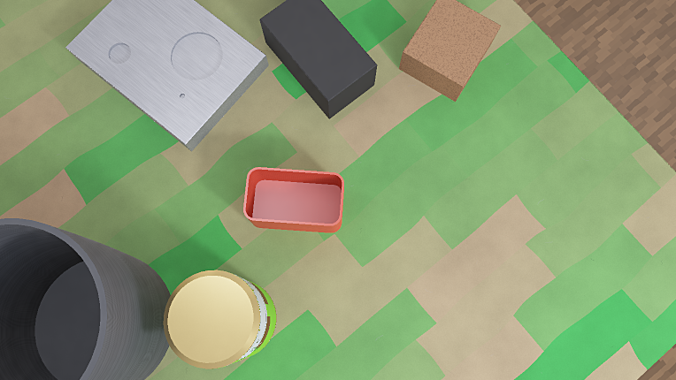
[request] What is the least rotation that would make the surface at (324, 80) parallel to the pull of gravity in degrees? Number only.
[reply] 90
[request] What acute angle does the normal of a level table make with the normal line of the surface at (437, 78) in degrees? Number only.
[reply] 90
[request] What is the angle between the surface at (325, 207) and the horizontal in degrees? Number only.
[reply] 0
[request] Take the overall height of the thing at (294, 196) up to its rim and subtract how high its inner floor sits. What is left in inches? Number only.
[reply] 1.6
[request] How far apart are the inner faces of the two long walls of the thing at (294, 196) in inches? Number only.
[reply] 1.7
